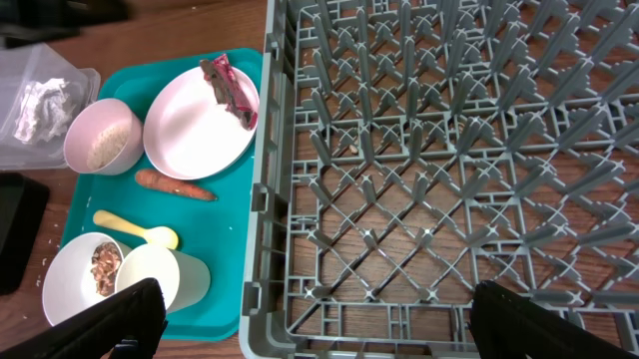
In this photo, of the surface at x=30, y=105 and the grey rack at x=450, y=150, the one closer to the camera is the grey rack at x=450, y=150.
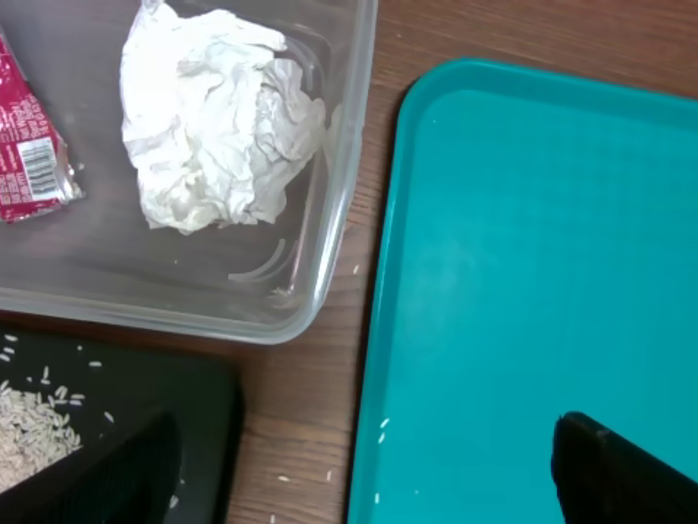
In this photo, of the surface at x=90, y=453 and the surface at x=53, y=173, the one closer to the camera is the surface at x=90, y=453.
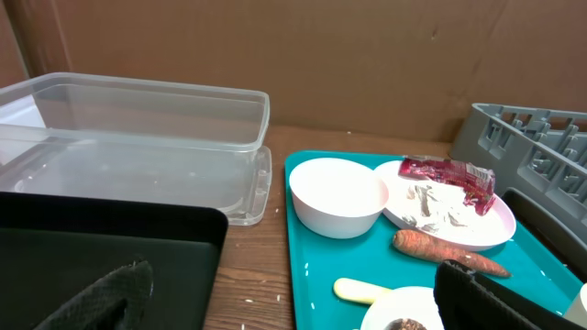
In this photo, of the brown cardboard wall at x=367, y=55 and the bowl at x=338, y=194, the one closer to the camera is the bowl.
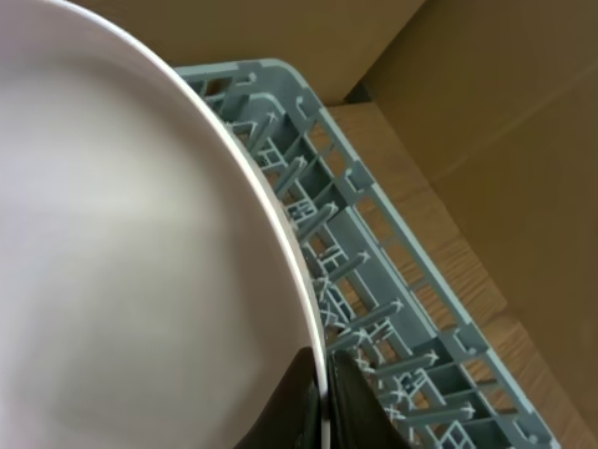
In this photo, of the surface at x=408, y=349 and the round white plate at x=91, y=251, the one closer to the camera is the round white plate at x=91, y=251.
